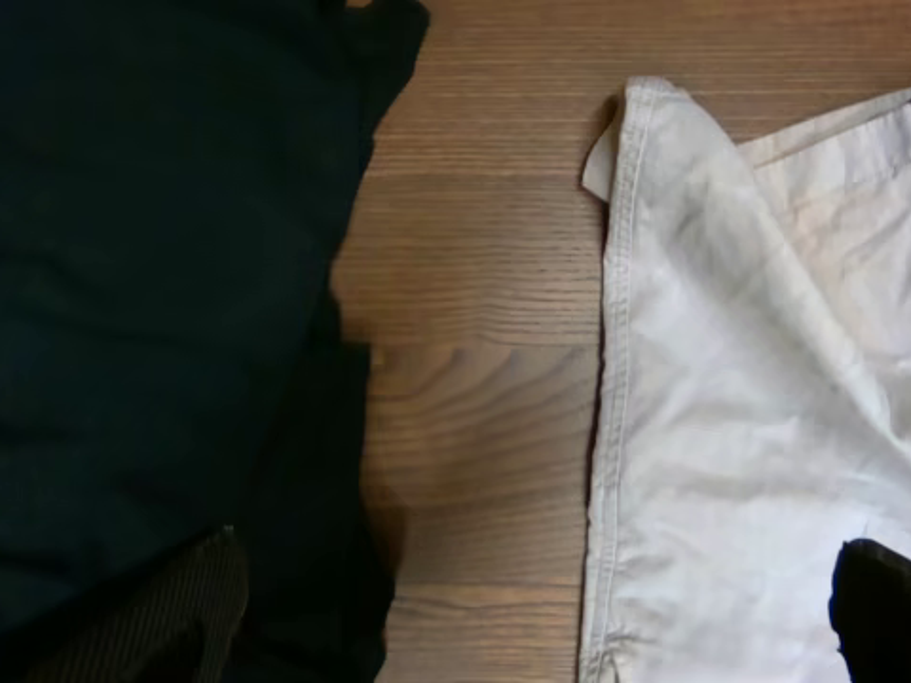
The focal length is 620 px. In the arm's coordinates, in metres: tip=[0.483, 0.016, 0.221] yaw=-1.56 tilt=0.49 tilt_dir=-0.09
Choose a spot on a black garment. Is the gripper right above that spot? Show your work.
Black garment: at (154, 124)
Going straight down, the gripper lands at: (517, 421)
Gap right in the picture ≈ -0.171 m
Gap up in the picture ≈ 0.142 m
Picture right, in the arm's axes = (cos(yaw), sin(yaw)) = (cos(-1.56), sin(-1.56)) = (0.011, -1.000)
Picture up, in the arm's axes = (-sin(yaw), cos(yaw)) = (1.000, 0.011)
Move = gap right · picture right + gap up · picture up = -0.171 · (0.011, -1.000) + 0.142 · (1.000, 0.011) = (0.140, 0.173) m
Target = tip + move = (0.483, 0.016) + (0.140, 0.173) = (0.623, 0.189) m
Length of the move = √(0.140² + 0.173²) = 0.223 m
Lined up (within 0.02 m)? 0.223 ≥ 0.02, so no
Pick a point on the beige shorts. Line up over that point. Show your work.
Beige shorts: at (847, 401)
Going straight down, the gripper lands at: (517, 421)
Gap right in the picture ≈ 0.177 m
Gap up in the picture ≈ 0.011 m
Picture right, in the arm's axes = (cos(yaw), sin(yaw)) = (cos(-1.56), sin(-1.56)) = (0.011, -1.000)
Picture up, in the arm's axes = (-sin(yaw), cos(yaw)) = (1.000, 0.011)
Move = gap right · picture right + gap up · picture up = 0.177 · (0.011, -1.000) + 0.011 · (1.000, 0.011) = (0.013, -0.177) m
Target = tip + move = (0.483, 0.016) + (0.013, -0.177) = (0.496, -0.161) m
Length of the move = √(0.013² + (-0.177)²) = 0.177 m
Lined up already (within 0.02 m)? 0.177 ≥ 0.02, so no
